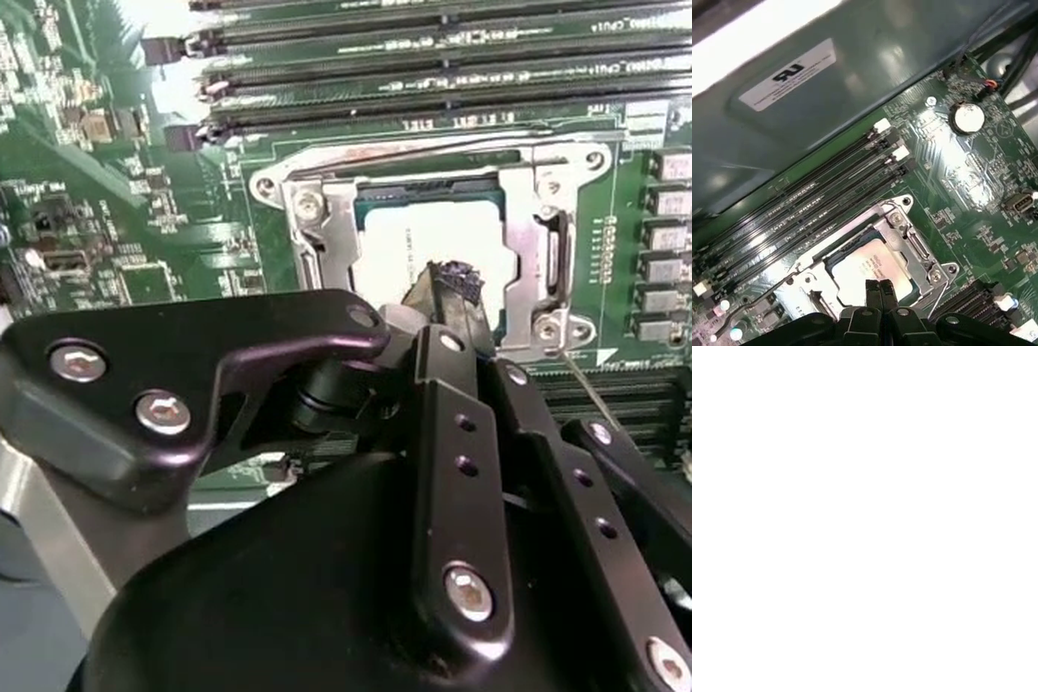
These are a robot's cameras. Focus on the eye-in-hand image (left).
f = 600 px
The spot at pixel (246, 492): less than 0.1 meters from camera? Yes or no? No
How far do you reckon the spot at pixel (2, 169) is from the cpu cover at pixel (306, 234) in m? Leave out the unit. 0.092
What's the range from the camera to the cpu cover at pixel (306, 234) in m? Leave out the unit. 0.178
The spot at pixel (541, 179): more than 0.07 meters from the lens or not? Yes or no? Yes
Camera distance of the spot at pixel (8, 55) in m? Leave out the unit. 0.166
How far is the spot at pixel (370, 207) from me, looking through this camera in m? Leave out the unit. 0.170
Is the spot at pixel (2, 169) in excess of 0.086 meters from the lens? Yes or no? Yes
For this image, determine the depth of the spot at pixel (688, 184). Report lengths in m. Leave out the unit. 0.161
